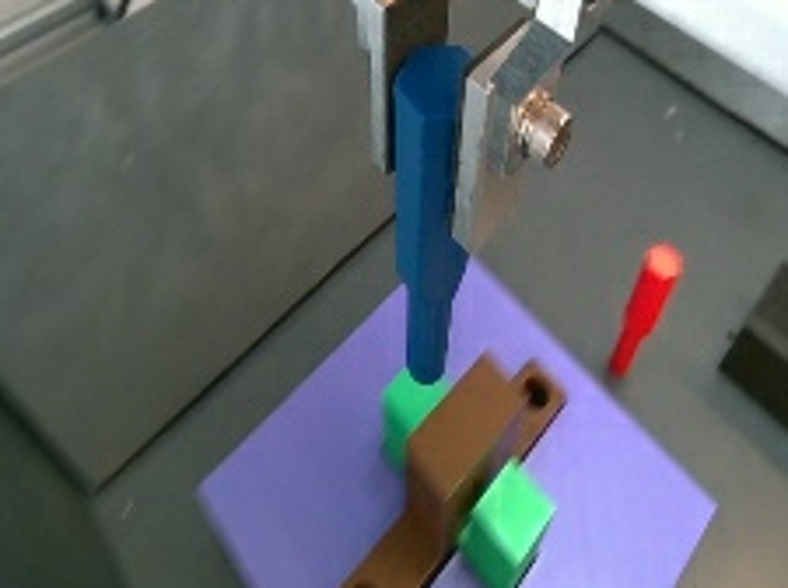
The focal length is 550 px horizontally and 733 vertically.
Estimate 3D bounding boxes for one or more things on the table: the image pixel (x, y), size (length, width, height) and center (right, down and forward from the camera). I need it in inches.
1. red plastic peg: [663, 264], [1.0, 0.8, 3.9], [7.1, 0.5, 15.8] in

